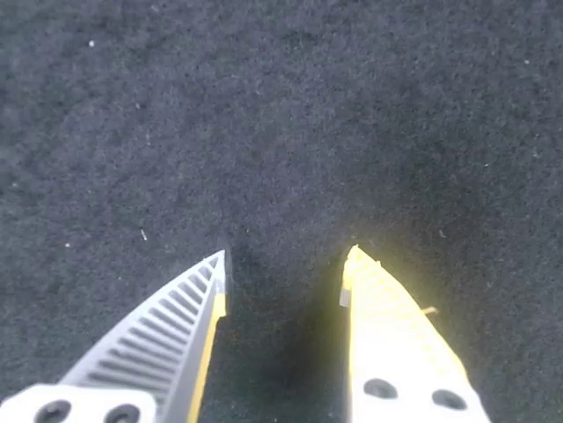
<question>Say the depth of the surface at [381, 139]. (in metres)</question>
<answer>0.121 m</answer>
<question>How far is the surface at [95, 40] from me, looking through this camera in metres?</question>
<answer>0.103 m</answer>
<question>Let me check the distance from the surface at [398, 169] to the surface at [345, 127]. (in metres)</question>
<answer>0.022 m</answer>
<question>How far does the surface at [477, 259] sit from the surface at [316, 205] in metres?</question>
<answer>0.059 m</answer>
